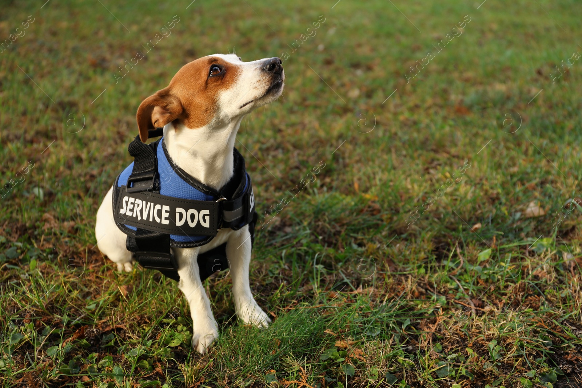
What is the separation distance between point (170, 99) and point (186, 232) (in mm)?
680

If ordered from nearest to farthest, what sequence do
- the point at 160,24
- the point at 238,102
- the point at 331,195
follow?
1. the point at 238,102
2. the point at 331,195
3. the point at 160,24

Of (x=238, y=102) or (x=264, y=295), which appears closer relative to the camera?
(x=238, y=102)

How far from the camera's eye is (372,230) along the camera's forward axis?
3.25 metres

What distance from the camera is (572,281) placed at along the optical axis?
2652 mm

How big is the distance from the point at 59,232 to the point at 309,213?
6.16 ft

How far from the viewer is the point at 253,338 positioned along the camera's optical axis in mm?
2279

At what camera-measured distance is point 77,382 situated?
2.18m

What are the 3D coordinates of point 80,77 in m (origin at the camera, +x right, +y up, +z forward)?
(-2.80, 1.55, 5.71)

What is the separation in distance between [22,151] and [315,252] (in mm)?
2948

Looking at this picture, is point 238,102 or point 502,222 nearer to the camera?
point 238,102

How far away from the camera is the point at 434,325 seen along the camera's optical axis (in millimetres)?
2514

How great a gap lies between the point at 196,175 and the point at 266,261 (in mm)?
1034

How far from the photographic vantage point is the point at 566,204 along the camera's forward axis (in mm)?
3232

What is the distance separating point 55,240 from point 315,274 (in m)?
1.90

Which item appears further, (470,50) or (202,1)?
(202,1)

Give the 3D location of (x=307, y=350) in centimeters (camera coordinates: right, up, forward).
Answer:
(9, -83, 228)

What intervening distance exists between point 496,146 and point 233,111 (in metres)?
3.00

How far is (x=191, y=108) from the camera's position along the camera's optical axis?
2.16 metres

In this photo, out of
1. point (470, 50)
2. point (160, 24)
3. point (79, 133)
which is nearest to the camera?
point (79, 133)

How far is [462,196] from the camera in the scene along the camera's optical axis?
11.1 ft

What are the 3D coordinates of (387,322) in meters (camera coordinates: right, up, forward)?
(0.57, -0.75, 2.51)

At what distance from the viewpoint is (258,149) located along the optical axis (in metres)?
4.41
